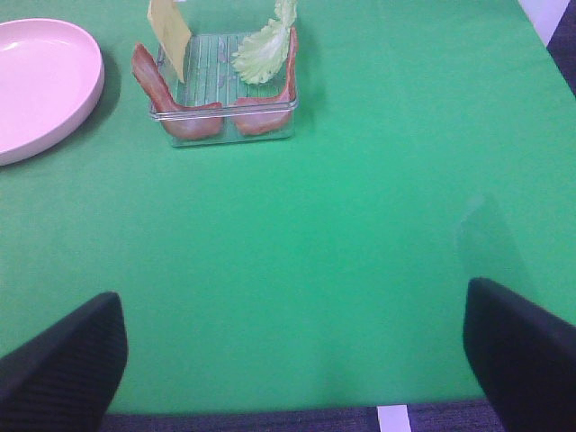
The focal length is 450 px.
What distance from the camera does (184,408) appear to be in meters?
0.30

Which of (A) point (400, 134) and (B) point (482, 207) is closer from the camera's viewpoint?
(B) point (482, 207)

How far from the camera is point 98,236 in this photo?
0.39 metres

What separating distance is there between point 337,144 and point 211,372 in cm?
22.9

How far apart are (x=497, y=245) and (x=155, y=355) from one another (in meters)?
0.27

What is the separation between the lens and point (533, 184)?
0.39m

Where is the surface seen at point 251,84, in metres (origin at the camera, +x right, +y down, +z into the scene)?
(-0.039, -0.123, 0.481)

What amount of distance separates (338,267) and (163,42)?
0.28 m

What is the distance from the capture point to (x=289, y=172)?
413mm

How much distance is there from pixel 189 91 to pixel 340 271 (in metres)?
0.26

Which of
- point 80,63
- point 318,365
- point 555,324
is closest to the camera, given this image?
point 555,324

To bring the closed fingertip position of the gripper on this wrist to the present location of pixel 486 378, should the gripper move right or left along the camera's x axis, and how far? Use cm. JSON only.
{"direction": "right", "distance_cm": 4.8}

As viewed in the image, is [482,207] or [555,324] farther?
[482,207]

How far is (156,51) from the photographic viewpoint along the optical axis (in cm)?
52.0

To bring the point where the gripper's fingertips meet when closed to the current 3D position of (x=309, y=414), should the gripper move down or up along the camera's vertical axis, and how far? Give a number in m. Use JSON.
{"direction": "down", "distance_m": 0.111}

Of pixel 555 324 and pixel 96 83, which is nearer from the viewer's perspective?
pixel 555 324

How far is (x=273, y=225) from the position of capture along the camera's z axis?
382 mm

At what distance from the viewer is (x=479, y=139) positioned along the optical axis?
0.42m

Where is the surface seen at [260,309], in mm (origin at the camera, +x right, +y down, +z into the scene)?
(-21, 83, 341)

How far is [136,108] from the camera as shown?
18.52 inches

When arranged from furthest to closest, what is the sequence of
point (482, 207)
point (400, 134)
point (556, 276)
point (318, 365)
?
point (400, 134) > point (482, 207) > point (556, 276) > point (318, 365)

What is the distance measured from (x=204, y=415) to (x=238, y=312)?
0.07 metres

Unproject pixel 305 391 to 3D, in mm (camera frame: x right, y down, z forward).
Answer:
(12, 130, 307)

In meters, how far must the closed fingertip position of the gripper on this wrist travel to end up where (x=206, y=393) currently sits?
0.22

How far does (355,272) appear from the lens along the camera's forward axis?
13.91 inches

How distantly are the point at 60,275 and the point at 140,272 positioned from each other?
0.07 metres

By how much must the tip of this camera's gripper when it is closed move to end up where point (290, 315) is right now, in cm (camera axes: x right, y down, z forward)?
(0.1, 5.5, 21.7)
